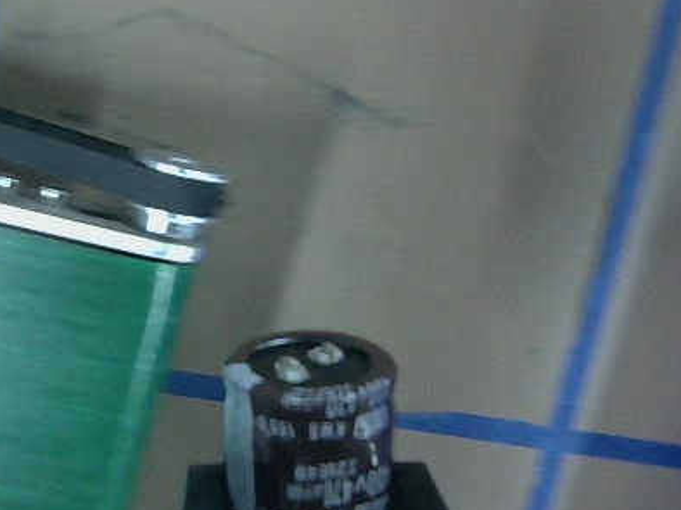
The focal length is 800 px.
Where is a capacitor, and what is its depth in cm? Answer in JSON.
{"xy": [308, 414], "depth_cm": 13.1}
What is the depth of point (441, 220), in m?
0.29
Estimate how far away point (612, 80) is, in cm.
28.3
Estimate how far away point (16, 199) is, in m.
0.22
